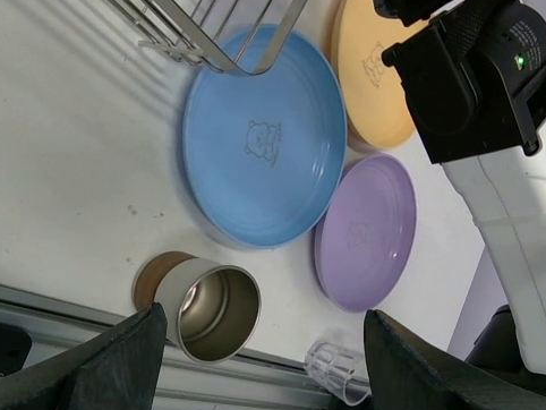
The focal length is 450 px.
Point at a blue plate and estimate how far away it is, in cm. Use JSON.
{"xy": [264, 136], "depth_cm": 42.7}
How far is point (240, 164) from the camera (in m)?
0.414
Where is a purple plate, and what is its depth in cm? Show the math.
Position in the image: (365, 235)
Edge pixels: (333, 301), (403, 166)
Size in the image = √((403 - 333)² + (301 - 166)²) = 152 px
Physical size ≈ 19.6 cm
Depth = focal length × physical size / size in the image = 450 × 19.6 / 152 = 58.0 cm
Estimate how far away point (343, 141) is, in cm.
47.5
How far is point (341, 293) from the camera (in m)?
0.562
